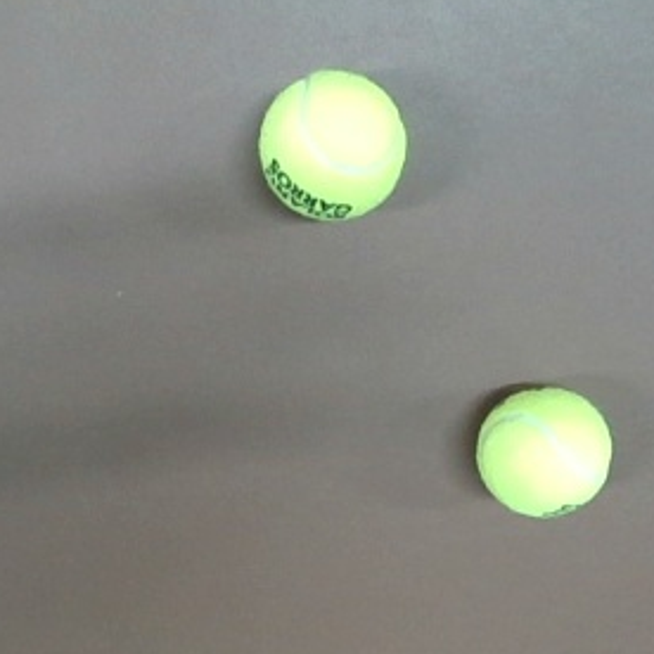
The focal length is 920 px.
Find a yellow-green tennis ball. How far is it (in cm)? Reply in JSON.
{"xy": [330, 131], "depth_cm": 40.1}
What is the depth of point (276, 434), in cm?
51.3
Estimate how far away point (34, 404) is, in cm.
50.8
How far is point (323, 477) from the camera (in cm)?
52.2
